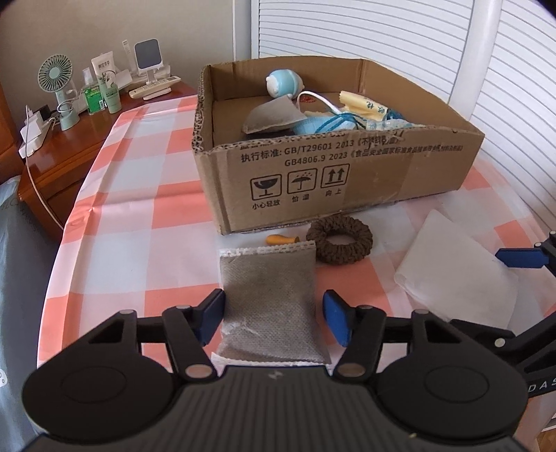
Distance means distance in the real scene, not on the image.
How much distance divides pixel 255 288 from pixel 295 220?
2.75 inches

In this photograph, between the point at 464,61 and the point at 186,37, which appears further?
the point at 186,37

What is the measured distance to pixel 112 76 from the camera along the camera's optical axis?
0.424 metres

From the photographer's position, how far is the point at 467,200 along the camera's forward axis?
0.745 feet

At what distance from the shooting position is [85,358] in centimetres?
5.2

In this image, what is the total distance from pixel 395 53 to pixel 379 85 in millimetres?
225

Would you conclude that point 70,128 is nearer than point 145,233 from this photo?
No

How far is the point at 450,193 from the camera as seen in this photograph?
23.3 cm

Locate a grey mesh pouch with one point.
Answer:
(267, 299)

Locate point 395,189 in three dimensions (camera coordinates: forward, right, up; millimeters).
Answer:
(199, 100, 37)

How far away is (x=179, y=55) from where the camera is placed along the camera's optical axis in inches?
27.50

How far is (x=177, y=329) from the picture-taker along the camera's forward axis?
0.266ft

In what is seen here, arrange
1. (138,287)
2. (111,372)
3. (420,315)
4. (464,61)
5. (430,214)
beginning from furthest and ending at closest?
1. (464,61)
2. (430,214)
3. (138,287)
4. (420,315)
5. (111,372)

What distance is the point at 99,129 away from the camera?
1.430 ft

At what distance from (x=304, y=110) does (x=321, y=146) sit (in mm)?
194

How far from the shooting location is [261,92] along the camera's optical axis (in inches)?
13.29

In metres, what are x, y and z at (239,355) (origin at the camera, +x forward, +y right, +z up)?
(0.132, -0.020, -0.067)

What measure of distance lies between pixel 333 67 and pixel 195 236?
0.324 metres
